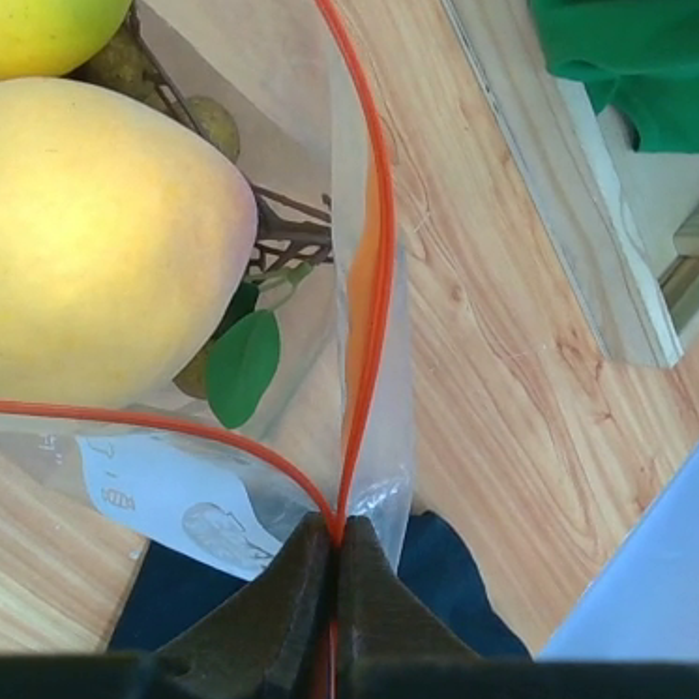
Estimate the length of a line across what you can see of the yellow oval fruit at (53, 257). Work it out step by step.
True size ~ 6.9 cm
Edges: (43, 399), (66, 82)
Size in the image = sqrt((66 - 43)**2 + (399 - 82)**2) = 318 px
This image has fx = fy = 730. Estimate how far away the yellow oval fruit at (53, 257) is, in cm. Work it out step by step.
Distance = focal length * true size / size in the image = 730 * 6.9 / 318 = 15.8 cm
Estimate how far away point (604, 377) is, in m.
0.51
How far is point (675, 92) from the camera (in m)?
0.44
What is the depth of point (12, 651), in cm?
32.4
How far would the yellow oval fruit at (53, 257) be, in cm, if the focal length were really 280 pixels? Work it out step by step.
Distance = focal length * true size / size in the image = 280 * 6.9 / 318 = 6.1 cm
